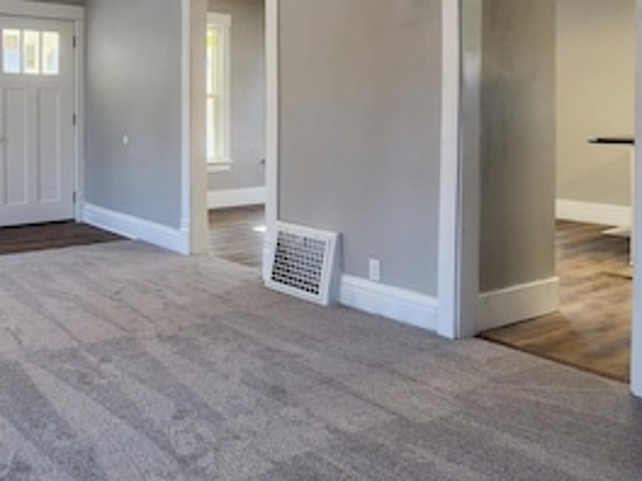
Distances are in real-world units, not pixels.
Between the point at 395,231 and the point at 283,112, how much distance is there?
1099 mm

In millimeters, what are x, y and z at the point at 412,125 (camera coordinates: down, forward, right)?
(-639, 3769, 458)

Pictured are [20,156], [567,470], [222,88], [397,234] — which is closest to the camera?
[567,470]

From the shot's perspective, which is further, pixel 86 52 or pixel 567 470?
pixel 86 52

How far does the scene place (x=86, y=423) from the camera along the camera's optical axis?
245 centimetres

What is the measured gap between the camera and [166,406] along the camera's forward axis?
105 inches

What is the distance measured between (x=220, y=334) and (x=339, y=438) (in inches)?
45.3

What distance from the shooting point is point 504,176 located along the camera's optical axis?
4057 mm

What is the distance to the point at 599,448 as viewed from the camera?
9.00ft

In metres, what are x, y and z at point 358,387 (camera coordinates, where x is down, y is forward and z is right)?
(0.59, 3.05, 0.12)

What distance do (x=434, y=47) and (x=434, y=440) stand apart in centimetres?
195

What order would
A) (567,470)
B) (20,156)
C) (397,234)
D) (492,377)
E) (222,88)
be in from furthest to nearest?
(222,88) > (20,156) > (397,234) > (492,377) > (567,470)

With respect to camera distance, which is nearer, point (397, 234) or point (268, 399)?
point (268, 399)

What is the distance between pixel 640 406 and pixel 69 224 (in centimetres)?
492

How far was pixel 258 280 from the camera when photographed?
465 cm

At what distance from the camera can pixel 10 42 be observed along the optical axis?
5768 mm

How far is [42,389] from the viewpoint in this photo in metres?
2.68

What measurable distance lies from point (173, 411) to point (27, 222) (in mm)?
4315

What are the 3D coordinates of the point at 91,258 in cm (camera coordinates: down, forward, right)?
(16, 497, -177)

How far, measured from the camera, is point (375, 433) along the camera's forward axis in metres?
2.66

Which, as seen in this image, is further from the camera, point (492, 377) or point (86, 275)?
point (86, 275)

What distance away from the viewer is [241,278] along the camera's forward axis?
15.4 feet

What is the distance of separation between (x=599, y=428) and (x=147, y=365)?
1747 millimetres
